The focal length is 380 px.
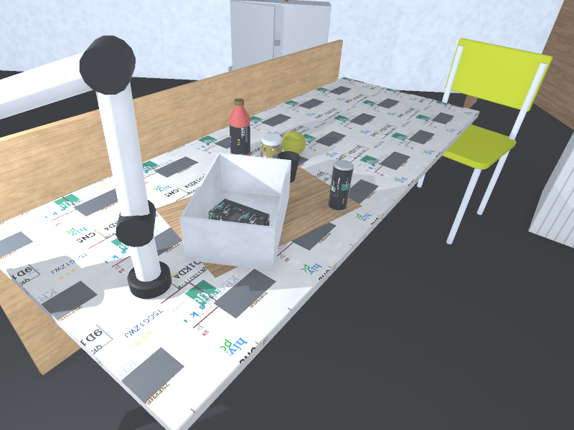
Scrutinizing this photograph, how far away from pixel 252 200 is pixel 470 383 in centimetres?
99.3

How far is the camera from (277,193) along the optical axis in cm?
108.0

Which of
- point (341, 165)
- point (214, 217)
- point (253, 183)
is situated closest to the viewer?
point (214, 217)

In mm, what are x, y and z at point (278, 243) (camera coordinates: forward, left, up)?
(915, 20, -68)

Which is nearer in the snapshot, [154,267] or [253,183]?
[154,267]

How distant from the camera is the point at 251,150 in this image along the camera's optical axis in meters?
1.320

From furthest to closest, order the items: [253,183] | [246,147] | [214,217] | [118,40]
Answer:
[246,147] → [253,183] → [214,217] → [118,40]

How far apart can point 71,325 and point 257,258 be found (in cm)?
37.4

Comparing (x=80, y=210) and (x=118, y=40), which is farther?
(x=80, y=210)

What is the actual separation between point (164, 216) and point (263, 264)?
323 mm

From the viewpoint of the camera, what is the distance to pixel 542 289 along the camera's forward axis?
1702 mm

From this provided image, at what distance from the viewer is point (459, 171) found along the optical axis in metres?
2.554

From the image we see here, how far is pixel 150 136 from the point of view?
1.244 m

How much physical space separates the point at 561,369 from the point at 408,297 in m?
0.572

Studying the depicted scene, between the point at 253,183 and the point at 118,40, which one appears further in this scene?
the point at 253,183

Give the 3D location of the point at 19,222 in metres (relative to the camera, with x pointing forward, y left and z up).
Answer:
(0.943, 0.660, -0.019)

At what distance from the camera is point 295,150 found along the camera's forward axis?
126.2 centimetres

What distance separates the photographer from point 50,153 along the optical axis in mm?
1007

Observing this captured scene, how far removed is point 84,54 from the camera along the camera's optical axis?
1.626 ft

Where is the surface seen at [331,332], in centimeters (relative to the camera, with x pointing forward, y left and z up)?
(146.0, -17.1, -45.1)

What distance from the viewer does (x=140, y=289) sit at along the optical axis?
74.9cm

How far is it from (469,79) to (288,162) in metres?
1.396

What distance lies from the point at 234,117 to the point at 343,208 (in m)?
0.449
